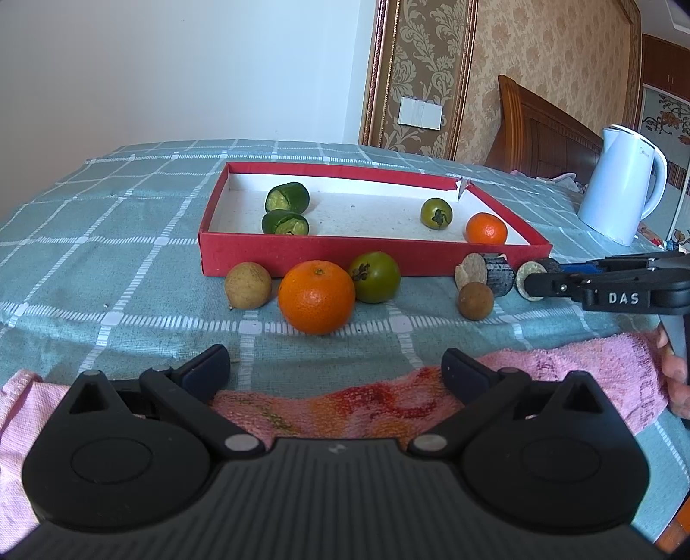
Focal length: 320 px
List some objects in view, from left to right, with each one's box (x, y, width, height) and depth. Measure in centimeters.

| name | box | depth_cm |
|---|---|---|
| checkered tablecloth | [0, 140, 690, 379] | 19.7 |
| red white box | [198, 162, 354, 115] | 33.0 |
| brown round fruit | [224, 262, 47, 48] | 17.6 |
| green cucumber piece | [262, 209, 47, 26] | 22.8 |
| green cucumber piece | [265, 181, 45, 33] | 27.7 |
| orange fruit | [278, 260, 77, 75] | 16.1 |
| green round fruit | [348, 252, 53, 52] | 19.3 |
| green round fruit | [420, 198, 32, 32] | 30.8 |
| brown round fruit | [457, 282, 37, 39] | 19.7 |
| orange fruit | [465, 212, 43, 33] | 28.7 |
| wooden headboard | [485, 75, 118, 109] | 111.5 |

